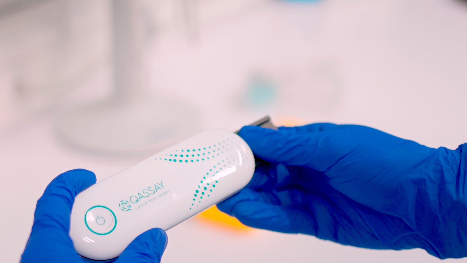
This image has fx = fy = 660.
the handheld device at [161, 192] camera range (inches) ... 14
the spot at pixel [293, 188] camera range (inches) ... 17
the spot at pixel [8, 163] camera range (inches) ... 20
